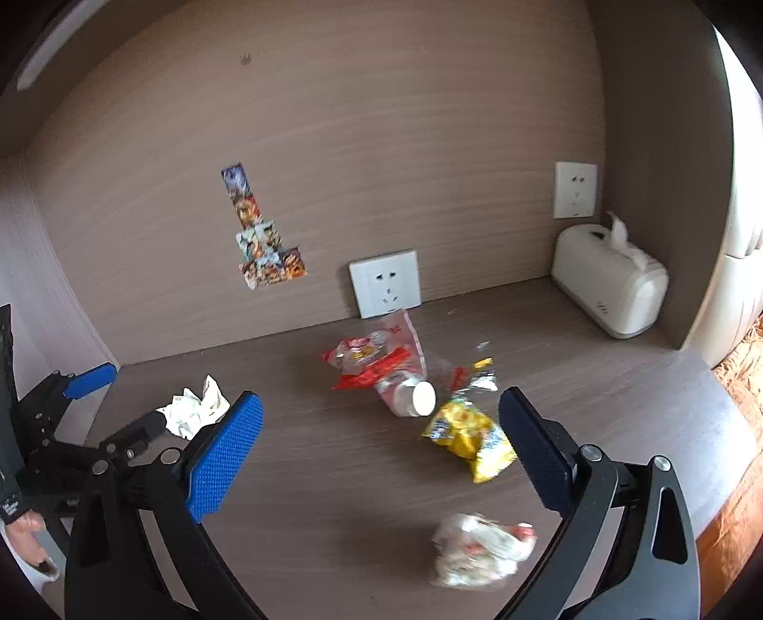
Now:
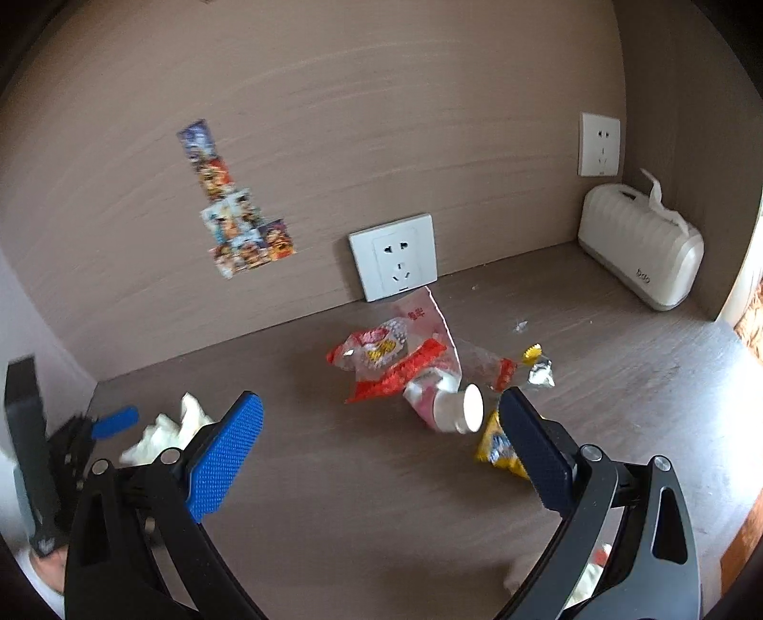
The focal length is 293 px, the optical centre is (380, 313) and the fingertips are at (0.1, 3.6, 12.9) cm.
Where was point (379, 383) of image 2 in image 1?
[358, 376]
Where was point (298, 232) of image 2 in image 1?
[310, 258]
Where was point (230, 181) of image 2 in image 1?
[258, 214]
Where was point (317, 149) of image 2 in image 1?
[328, 194]
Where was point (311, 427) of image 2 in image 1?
[302, 408]
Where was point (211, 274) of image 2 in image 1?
[236, 286]
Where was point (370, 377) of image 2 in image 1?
[351, 371]
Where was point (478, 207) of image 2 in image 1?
[457, 245]
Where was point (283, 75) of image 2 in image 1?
[304, 134]
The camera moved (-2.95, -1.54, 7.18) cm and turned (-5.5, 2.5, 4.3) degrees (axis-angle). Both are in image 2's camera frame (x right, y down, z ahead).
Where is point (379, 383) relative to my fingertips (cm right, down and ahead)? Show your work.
In image 1: (358, 376)
Lens distortion: small
Corrected for the turn = (358, 376) rotated by (5.5, -2.5, -4.3) degrees = (349, 349)
Disparity in y = 349 - 383 = -34 px
Pixels from centre = 349 - 313 = 36 px
Depth = (focal length * move down - pixels from centre * move ahead) / disparity = (293 * (-1.54) - 36 * 7.18) / (-34) = (-451.22 - 258.48) / (-34) = -709.7 / (-34) = 20.9 cm
Right of the camera = (x - centre x) * depth / focal length = (379 - 380) * 20.9 / 293 = -0.1 cm
Down from the camera = (y - centre y) * depth / focal length = (383 - 313) * 20.9 / 293 = 5.0 cm
From the fingertips = (right, down, depth) - fingertips = (-0.1, 5.0, 20.9) - (0.1, 3.6, 12.9) = (-0.2, 1.4, 8.0) cm
Would the fingertips close on that exact spot? no
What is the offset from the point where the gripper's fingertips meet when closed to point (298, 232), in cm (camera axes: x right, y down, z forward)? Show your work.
In image 1: (310, 258)
Lens distortion: too large to triangulate
Estimated depth ~ 27.1 cm
Right of the camera ~ -7.9 cm
Down from the camera ~ -7.9 cm
From the fingertips = (right, down, depth) - fingertips = (-7.9, -7.9, 27.1) - (0.1, 3.6, 12.9) = (-8.0, -11.5, 14.2) cm
Would the fingertips close on that exact spot? no
